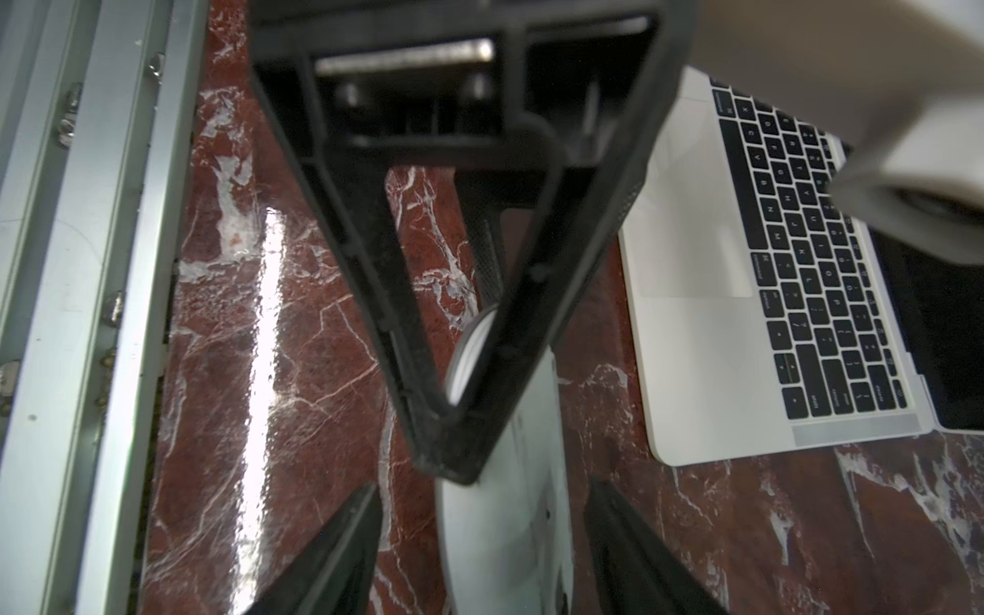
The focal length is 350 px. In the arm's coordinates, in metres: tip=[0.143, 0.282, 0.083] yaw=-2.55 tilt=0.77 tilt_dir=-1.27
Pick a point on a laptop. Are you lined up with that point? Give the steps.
Laptop: pixel (777, 364)
Going straight down, the gripper lands at: (485, 499)
Error right in the picture ≈ 0.201 m
Error up in the picture ≈ 0.047 m
Picture right, in the arm's axes = (cos(yaw), sin(yaw)) = (cos(-2.55), sin(-2.55)) = (-0.830, -0.558)
Picture up, in the arm's axes = (-sin(yaw), cos(yaw)) = (0.558, -0.830)
Move = error right × picture right + error up × picture up = 0.201 × (-0.830, -0.558) + 0.047 × (0.558, -0.830) = (-0.141, -0.151) m
New position = tip + move = (0.143, 0.282) + (-0.141, -0.151) = (0.002, 0.131) m
Length of the move = √((-0.141)² + (-0.151)²) = 0.207 m
Lined up (within 0.02 m)? 0.207 ≥ 0.02, so no
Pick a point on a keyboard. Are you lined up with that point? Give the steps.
Keyboard: pixel (835, 362)
Going straight down, the gripper lands at: (485, 499)
Error right in the picture ≈ 0.249 m
Error up in the picture ≈ 0.050 m
Picture right, in the arm's axes = (cos(yaw), sin(yaw)) = (cos(-2.55), sin(-2.55)) = (-0.830, -0.558)
Picture up, in the arm's axes = (-sin(yaw), cos(yaw)) = (0.558, -0.830)
Move = error right × picture right + error up × picture up = 0.249 × (-0.830, -0.558) + 0.050 × (0.558, -0.830) = (-0.179, -0.180) m
New position = tip + move = (0.143, 0.282) + (-0.179, -0.180) = (-0.036, 0.102) m
Length of the move = √((-0.179)² + (-0.180)²) = 0.254 m
Lined up (within 0.02 m)? 0.254 ≥ 0.02, so no
